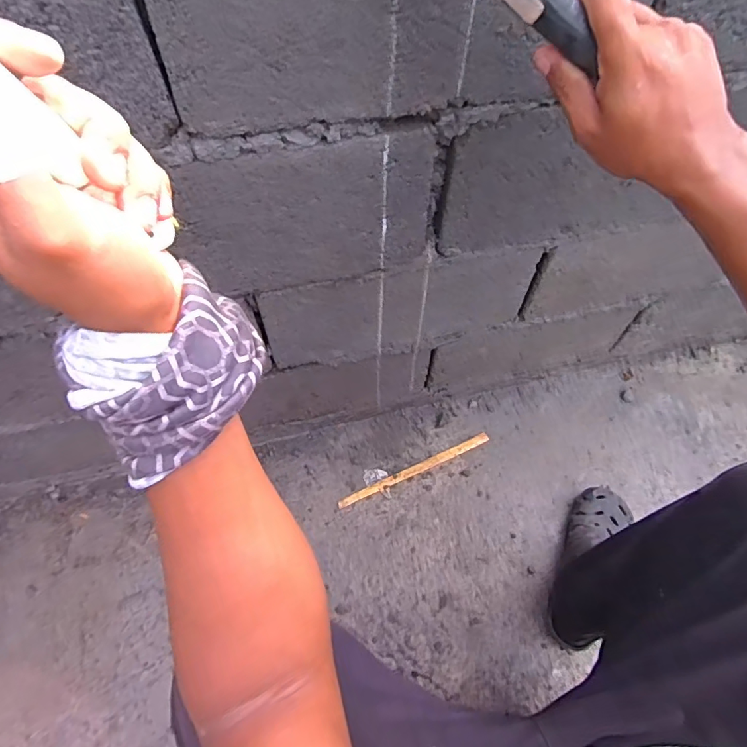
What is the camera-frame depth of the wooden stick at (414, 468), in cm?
95.2
